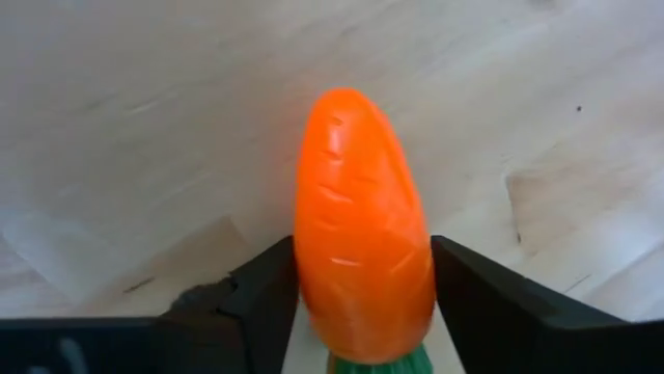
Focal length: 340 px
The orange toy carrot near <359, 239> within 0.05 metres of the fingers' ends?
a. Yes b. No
a
